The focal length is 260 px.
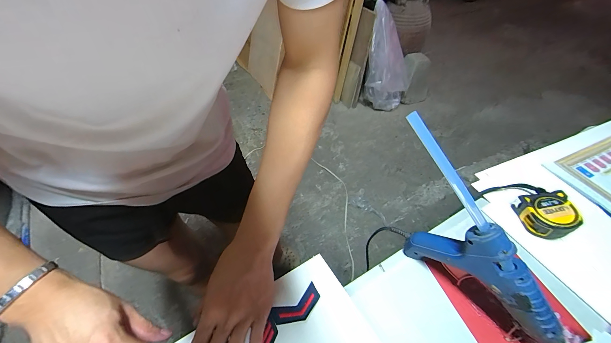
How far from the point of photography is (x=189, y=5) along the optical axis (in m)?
0.178

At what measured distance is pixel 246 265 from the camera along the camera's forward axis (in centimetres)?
30.8

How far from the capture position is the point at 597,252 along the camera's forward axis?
486mm

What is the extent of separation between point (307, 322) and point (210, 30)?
13.08 inches

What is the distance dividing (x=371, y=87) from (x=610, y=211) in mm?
1380

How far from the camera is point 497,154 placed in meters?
1.678

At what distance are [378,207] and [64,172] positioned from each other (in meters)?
1.195

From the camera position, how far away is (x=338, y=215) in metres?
1.259

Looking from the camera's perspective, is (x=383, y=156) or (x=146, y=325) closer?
(x=146, y=325)

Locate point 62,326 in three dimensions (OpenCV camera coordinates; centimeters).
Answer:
(-23.7, 15.2, 25.1)

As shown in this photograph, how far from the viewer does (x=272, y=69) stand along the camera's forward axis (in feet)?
6.387

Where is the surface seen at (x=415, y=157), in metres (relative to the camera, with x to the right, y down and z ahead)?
(0.748, -0.095, 1.741)

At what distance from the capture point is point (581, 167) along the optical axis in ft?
1.667

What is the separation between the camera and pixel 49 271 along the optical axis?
268 mm

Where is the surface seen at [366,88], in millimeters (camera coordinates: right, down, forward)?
(409, -557, 1721)

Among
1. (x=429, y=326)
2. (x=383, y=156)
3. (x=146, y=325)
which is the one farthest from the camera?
(x=383, y=156)

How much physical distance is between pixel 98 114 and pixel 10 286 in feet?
0.615

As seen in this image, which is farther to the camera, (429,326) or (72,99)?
(429,326)

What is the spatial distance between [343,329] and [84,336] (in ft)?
0.896

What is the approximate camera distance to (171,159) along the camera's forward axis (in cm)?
37.3

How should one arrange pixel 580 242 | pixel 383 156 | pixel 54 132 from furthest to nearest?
pixel 383 156
pixel 580 242
pixel 54 132

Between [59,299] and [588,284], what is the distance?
2.849ft

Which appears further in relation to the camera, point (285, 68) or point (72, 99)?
point (285, 68)
